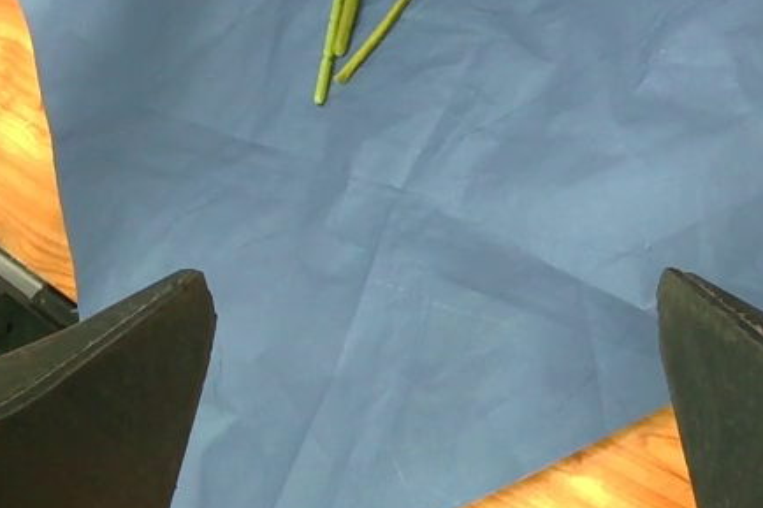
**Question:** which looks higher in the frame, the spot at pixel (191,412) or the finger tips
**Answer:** the finger tips

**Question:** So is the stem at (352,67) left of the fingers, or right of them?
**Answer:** left

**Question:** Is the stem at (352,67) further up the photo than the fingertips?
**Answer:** yes

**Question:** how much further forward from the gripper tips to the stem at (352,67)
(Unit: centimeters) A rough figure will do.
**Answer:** approximately 19 centimeters

